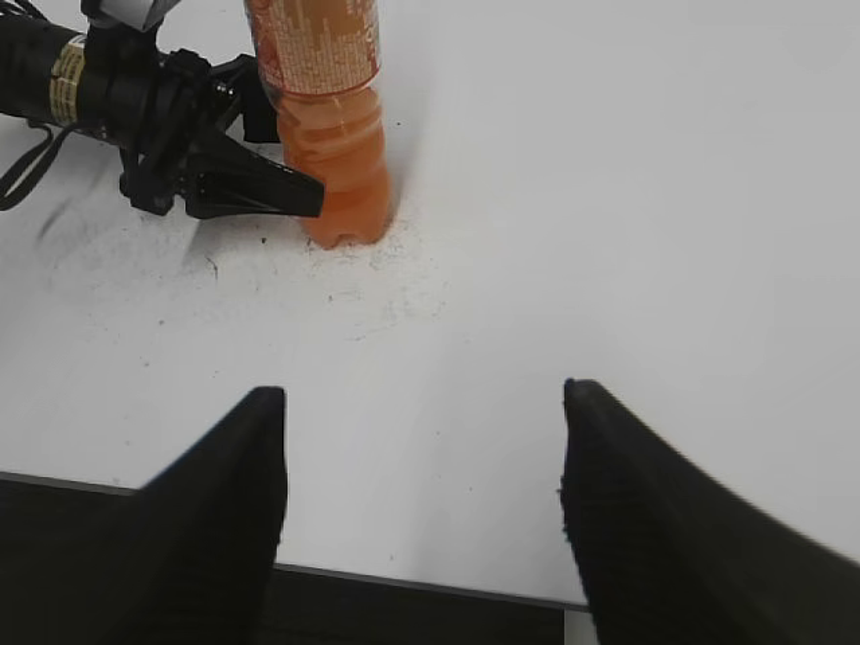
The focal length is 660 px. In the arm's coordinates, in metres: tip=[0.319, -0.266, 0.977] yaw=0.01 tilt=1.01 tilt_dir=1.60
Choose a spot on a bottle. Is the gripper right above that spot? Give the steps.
Bottle: pixel (336, 147)
Going straight down, the gripper lands at: (438, 607)
Gap right in the picture: about -0.043 m
Gap up in the picture: about 0.192 m
Picture right, in the arm's axes = (cos(yaw), sin(yaw)) = (cos(0.01), sin(0.01)) = (1.000, 0.010)
Picture up, in the arm's axes = (-sin(yaw), cos(yaw)) = (-0.010, 1.000)
Move = gap right * picture right + gap up * picture up = -0.043 * (1.000, 0.010) + 0.192 * (-0.010, 1.000) = (-0.045, 0.192) m
New position = tip + move = (0.319, -0.266) + (-0.045, 0.192) = (0.274, -0.074) m
Distance to move = sqrt((-0.045)^2 + 0.192^2) = 0.197 m
Lined up (within 0.02 m)? 0.197 >= 0.02, so no
